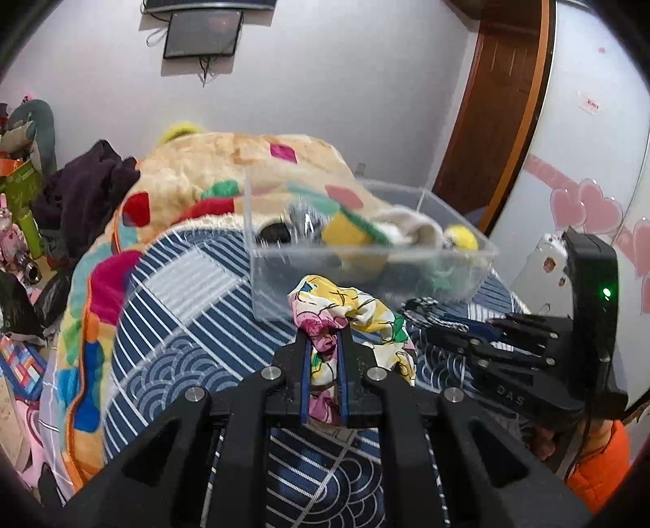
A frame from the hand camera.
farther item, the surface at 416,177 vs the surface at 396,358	surface at 416,177
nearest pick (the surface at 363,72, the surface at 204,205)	surface at 204,205
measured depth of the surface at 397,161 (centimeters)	192
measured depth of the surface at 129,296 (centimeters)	18
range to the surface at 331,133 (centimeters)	154
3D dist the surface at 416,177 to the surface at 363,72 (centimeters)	114
